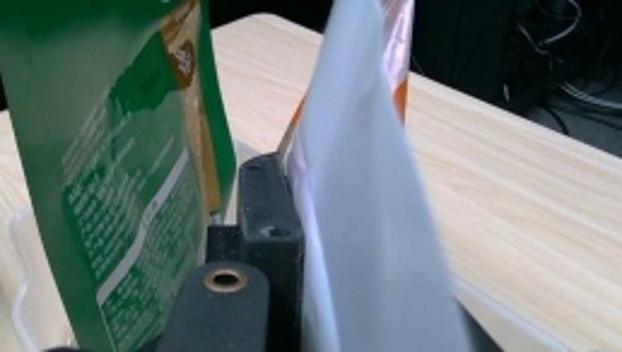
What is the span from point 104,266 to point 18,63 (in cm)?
7.0

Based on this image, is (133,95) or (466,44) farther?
(466,44)

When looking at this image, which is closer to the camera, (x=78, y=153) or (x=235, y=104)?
(x=78, y=153)

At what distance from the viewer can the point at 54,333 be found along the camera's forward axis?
0.973 ft

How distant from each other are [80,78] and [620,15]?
6.070ft

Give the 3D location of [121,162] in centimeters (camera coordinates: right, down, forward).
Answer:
(-5.5, -0.4, 14.7)

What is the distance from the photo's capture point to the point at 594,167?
415 millimetres

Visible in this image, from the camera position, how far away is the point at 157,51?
0.511ft

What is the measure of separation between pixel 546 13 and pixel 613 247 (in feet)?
4.496

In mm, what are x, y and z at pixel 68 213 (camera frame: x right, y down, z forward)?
(-62, 10, 127)

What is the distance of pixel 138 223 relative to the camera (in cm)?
16.1

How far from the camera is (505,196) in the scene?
0.392 m

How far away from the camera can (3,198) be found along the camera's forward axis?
392mm

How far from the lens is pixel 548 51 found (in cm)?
156.7

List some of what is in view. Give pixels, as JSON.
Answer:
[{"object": "pouch", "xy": [377, 230]}]

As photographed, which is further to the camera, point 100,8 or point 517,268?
point 517,268

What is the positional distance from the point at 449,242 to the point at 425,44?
120.9cm

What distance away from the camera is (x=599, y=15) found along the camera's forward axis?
1652mm
